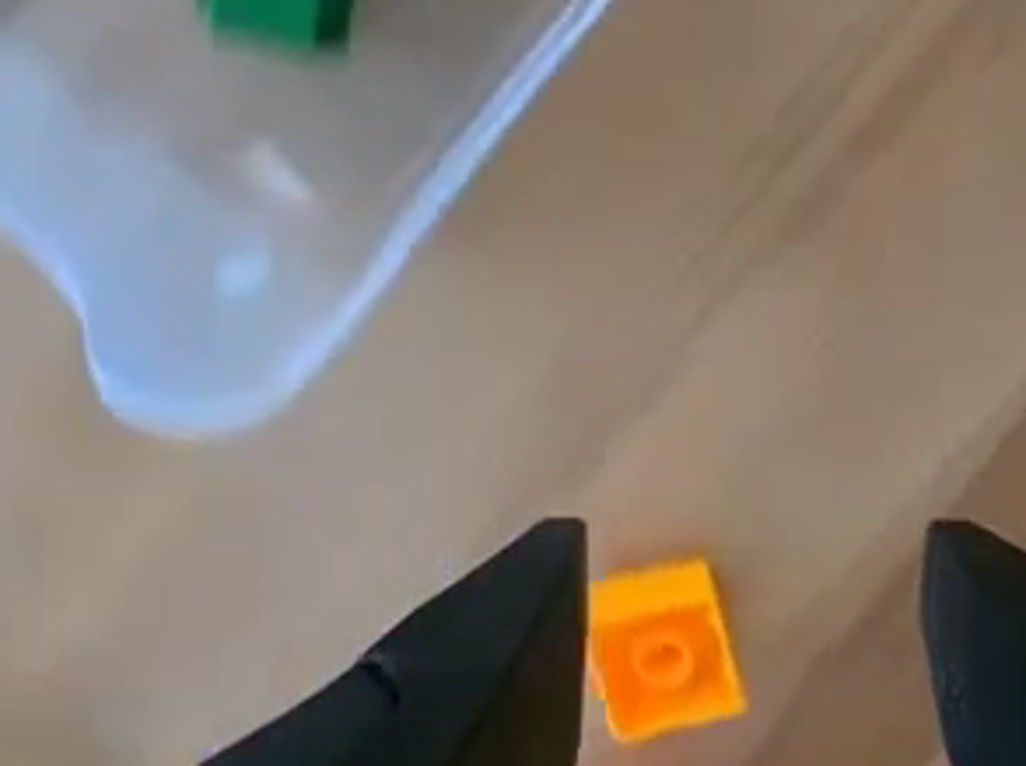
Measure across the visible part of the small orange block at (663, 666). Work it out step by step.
Actual size ≈ 3.9 cm
Opposite edges: (639, 571), (679, 730)
Size in the image = √((679 - 639)² + (730 - 571)²) = 164 px
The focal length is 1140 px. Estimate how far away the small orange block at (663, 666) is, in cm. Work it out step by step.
Depth = focal length × actual size / size in the image = 1140 × 3.9 / 164 = 27.1 cm
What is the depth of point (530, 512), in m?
0.275
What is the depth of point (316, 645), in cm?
28.3
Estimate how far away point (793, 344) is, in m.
0.266
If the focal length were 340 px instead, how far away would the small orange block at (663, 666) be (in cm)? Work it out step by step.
Depth = focal length × actual size / size in the image = 340 × 3.9 / 164 = 8.1 cm
